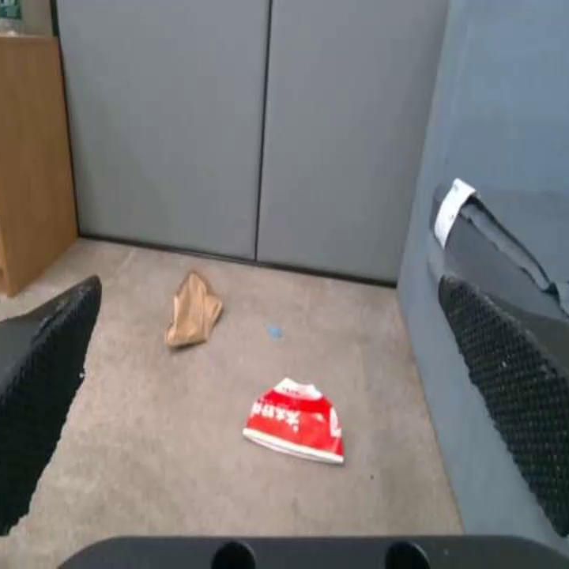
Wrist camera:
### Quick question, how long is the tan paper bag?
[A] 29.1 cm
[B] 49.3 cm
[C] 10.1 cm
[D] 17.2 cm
[D]

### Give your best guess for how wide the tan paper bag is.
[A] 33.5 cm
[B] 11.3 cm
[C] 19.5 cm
[B]

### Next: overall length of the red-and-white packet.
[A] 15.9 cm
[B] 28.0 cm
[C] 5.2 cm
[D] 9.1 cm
[A]

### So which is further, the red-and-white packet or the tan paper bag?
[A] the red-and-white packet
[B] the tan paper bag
[B]

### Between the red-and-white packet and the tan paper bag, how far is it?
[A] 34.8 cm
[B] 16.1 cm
[A]

